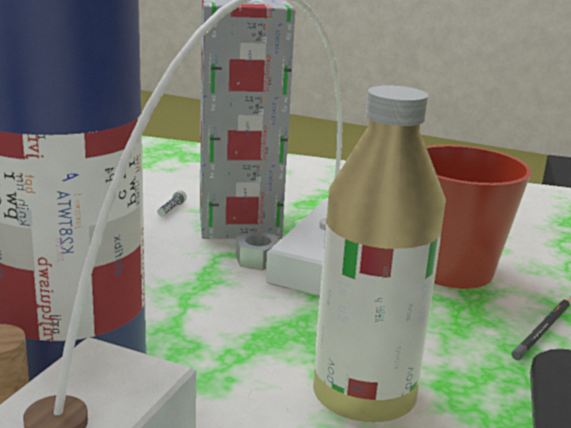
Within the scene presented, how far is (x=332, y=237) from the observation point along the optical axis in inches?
15.93

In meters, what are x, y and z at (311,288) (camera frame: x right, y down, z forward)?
(0.019, 0.054, 0.559)

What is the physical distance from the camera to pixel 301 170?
2.674ft

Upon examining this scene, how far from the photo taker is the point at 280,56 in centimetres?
59.1

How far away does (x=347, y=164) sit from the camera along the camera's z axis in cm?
40.0

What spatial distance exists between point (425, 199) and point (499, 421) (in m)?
0.143

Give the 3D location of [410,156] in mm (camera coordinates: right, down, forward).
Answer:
(62, -29, 384)

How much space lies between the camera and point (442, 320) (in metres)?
0.537

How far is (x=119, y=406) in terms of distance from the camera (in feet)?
1.059

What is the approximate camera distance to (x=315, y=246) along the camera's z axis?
0.572 m

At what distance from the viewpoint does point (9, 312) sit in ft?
1.360

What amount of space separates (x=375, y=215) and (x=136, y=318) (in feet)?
0.513
